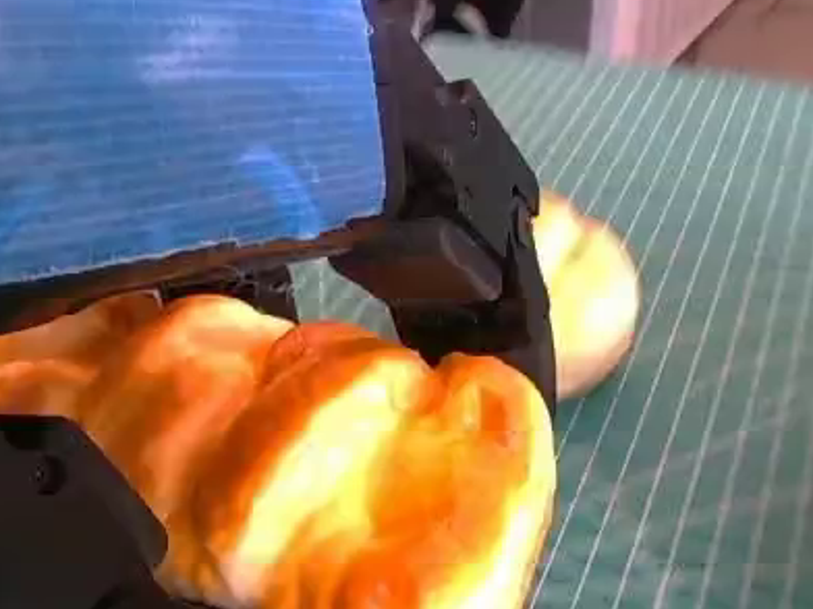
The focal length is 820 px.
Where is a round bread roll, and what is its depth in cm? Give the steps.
Pixel: (585, 262)
Edges: (579, 213), (604, 377)
Span in pixels = √((604 - 579)² + (377 - 213)²) = 166 px
True span ≈ 5.2 cm
Depth = focal length × true span / span in pixels = 820 × 5.2 / 166 = 25.7 cm
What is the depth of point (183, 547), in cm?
11.4
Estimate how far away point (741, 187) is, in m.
0.341
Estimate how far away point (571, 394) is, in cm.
25.6
